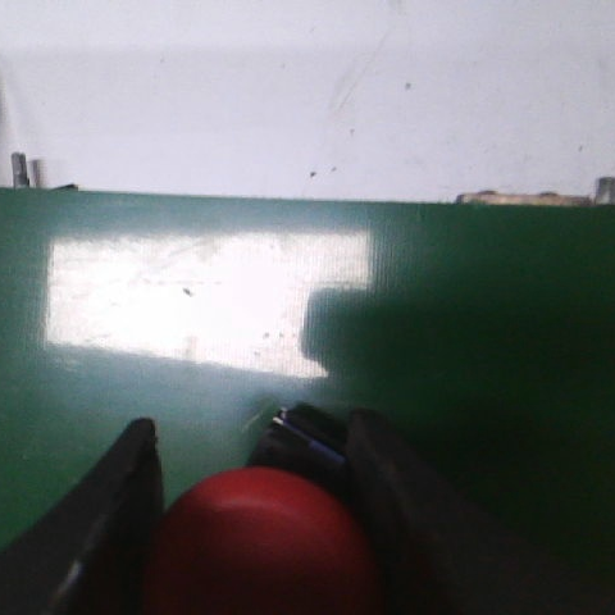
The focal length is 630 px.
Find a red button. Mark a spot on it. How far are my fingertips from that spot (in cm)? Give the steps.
Where the fingertips would meet: at (264, 465), depth ≈ 11.7 cm
Red button: at (263, 545), depth ≈ 9.1 cm
Forward = object depth - fingertip depth = 9.1 - 11.7 = -2.6 cm
Right of the fingertips ≈ -0.1 cm
Down from the fingertips ≈ 0.4 cm
Total distance = √(forward² + right² + down²) = √((-2.6)² + (-0.1)² + 0.4²) = 2.6 cm
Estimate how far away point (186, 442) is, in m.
0.177
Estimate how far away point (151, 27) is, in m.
0.270
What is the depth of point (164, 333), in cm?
18.1
